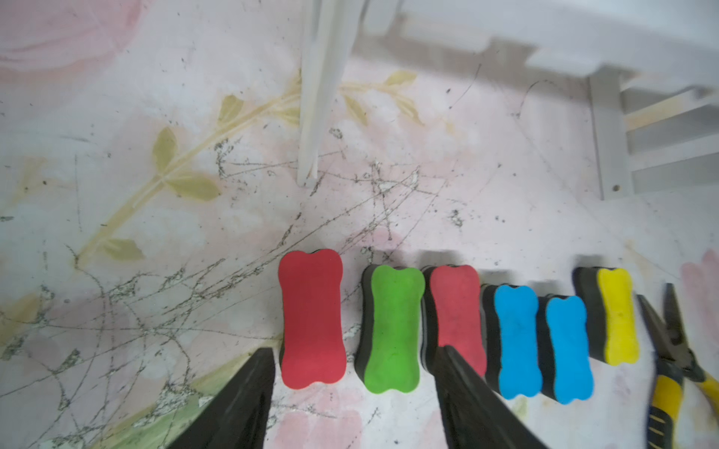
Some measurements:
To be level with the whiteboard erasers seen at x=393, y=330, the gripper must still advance 4.7 cm.
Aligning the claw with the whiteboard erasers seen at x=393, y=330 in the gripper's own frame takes 2.4 cm to the right and 4.0 cm down.
